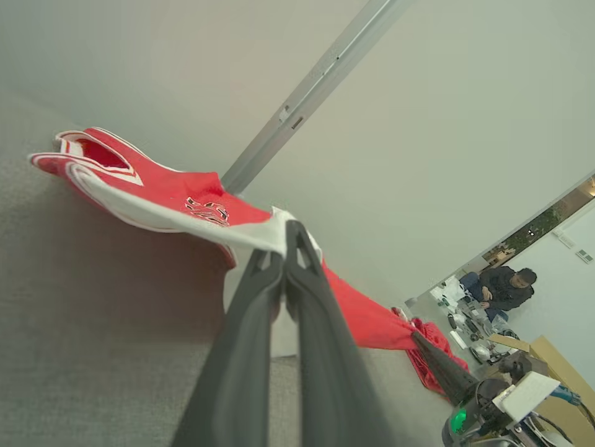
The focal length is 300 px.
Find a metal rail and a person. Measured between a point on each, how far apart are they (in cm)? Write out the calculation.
Metal rail: at (307, 94), depth: about 69.1 cm
Person: at (504, 289), depth: about 291.7 cm
Offset across the image: about 244.5 cm
Depth offset = 291.7 - 69.1 = 222.6 cm
Straight-line distance = sqrt(offset across the image^2 + depth offset^2) = sqrt(244.5^2 + 222.6^2) = 330.7 cm
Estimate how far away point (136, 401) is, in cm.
19.1
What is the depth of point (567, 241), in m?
2.74
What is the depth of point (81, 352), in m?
0.19
